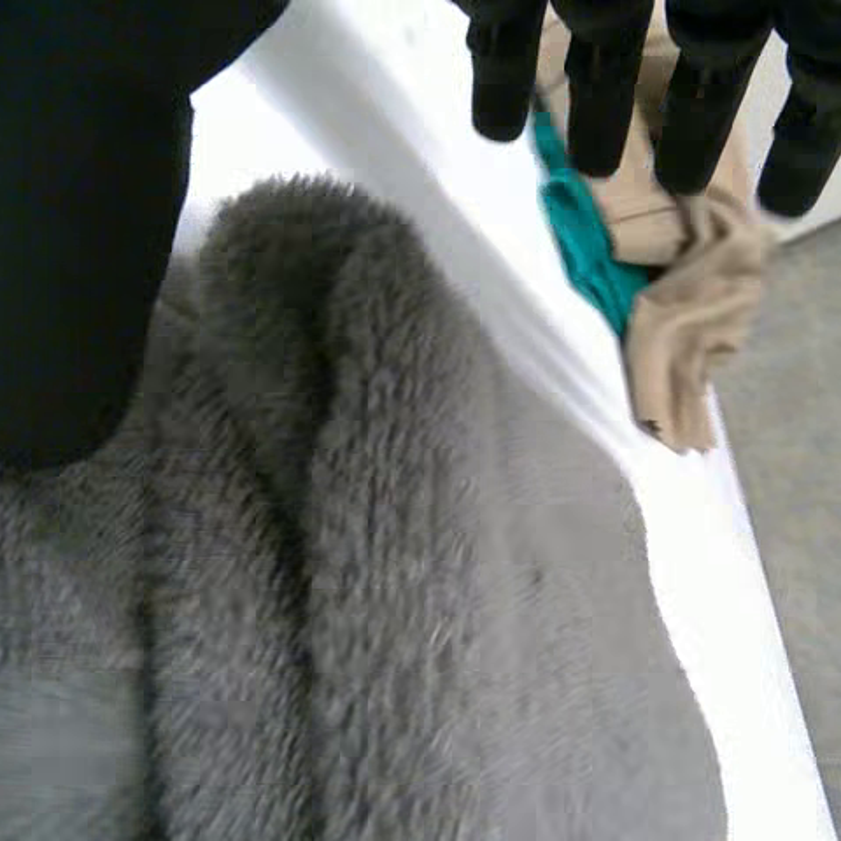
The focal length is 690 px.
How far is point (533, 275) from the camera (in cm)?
41.0
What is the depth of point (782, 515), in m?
0.717
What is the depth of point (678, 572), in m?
0.444
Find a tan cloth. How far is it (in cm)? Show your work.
Pixel: (687, 323)
Edge pixels: (612, 239), (748, 211)
Size in pixels = sqrt((748 - 612)^2 + (239 - 211)^2) = 139 px
Physical size ≈ 9.9 cm
Depth = focal length * physical size / size in pixels = 690 * 9.9 / 139 = 49.1 cm
